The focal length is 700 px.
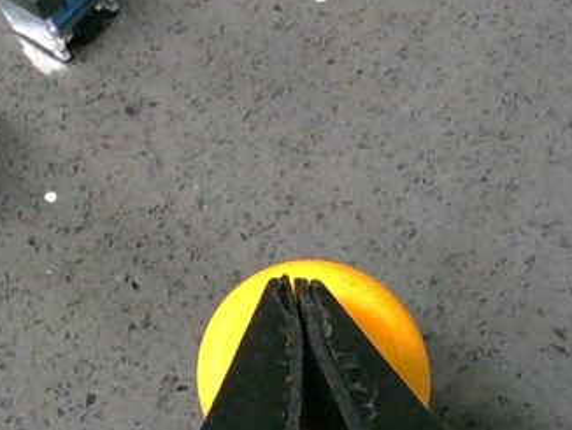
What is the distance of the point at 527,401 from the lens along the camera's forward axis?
0.650ft

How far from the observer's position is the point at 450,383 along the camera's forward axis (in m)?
0.201

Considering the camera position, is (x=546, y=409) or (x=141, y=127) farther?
(x=141, y=127)

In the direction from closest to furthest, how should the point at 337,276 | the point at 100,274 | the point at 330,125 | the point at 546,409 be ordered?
the point at 337,276 < the point at 546,409 < the point at 100,274 < the point at 330,125

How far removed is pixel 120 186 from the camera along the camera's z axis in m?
0.230

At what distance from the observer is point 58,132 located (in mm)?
241

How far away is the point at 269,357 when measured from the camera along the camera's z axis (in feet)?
0.270

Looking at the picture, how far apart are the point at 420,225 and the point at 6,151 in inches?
5.62

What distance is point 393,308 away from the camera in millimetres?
129

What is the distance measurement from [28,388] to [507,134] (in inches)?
6.63

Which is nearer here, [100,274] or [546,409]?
[546,409]

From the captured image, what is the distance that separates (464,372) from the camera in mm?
202

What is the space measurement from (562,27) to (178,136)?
5.51 inches

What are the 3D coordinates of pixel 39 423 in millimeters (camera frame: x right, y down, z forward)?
(-70, 59, 199)

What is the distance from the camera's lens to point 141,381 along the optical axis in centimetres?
20.3

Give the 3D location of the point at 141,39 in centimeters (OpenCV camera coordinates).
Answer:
(-5.5, -6.7, 25.8)

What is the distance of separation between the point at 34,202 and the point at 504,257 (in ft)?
0.492

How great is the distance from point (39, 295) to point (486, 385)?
13.3 centimetres

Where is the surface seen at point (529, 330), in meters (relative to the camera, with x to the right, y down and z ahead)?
(0.067, 0.032, 0.206)

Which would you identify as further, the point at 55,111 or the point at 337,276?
the point at 55,111

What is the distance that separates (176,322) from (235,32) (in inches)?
4.39

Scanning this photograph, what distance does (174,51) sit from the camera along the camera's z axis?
0.835 feet

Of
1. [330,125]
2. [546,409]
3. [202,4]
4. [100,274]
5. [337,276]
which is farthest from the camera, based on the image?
[202,4]
